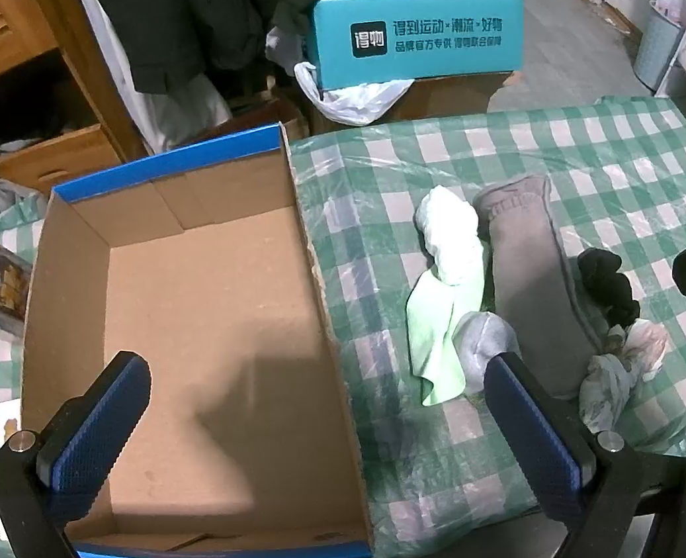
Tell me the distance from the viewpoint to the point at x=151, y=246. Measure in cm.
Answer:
39.2cm
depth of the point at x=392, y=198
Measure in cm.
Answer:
39.8cm
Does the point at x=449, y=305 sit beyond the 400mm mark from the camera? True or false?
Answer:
false
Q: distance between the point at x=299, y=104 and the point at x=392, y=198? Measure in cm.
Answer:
46.6cm
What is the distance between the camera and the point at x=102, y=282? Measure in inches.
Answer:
14.4in
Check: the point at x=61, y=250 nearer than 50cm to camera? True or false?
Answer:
true
